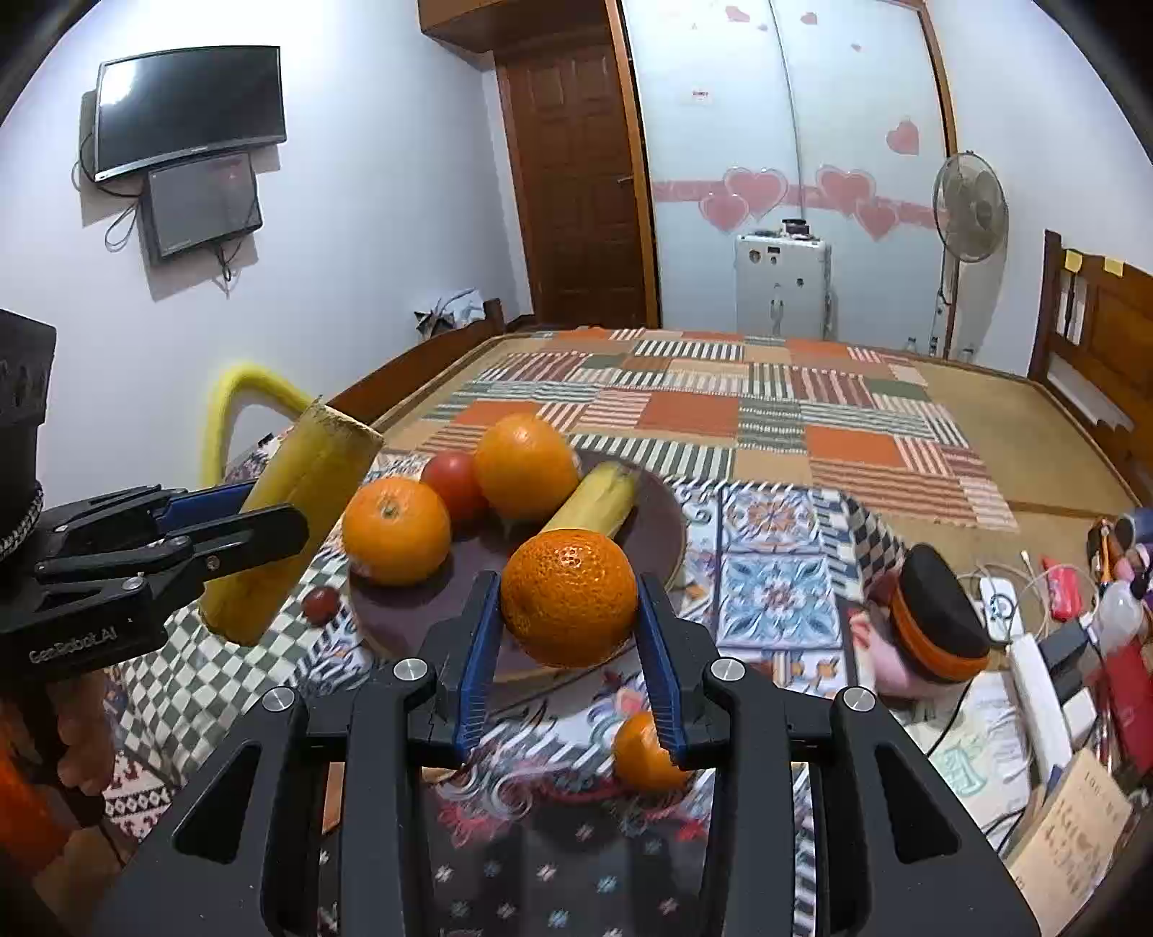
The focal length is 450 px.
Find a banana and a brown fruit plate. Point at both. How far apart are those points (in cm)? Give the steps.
Banana: pixel (602, 499), depth ~ 23.5 cm
Brown fruit plate: pixel (394, 616), depth ~ 21.5 cm
Difference across the image ~ 12.5 cm
Depth difference = 23.5 - 21.5 = 2.0 cm
Straight-line distance = sqrt(difference across the image**2 + depth difference**2) = sqrt(12.5**2 + 2.0**2) = 12.7 cm
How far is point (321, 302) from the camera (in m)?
1.40
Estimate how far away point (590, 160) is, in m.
2.16
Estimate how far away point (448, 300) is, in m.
1.88
